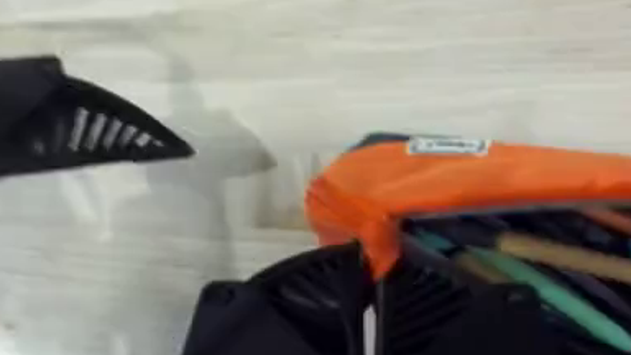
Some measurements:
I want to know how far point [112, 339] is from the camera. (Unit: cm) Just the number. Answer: 38.5
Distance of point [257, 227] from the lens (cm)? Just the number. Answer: 36.0
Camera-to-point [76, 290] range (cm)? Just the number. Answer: 40.1
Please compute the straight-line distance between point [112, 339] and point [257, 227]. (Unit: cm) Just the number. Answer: 12.0
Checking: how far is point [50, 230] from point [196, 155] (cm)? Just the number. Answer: 11.8
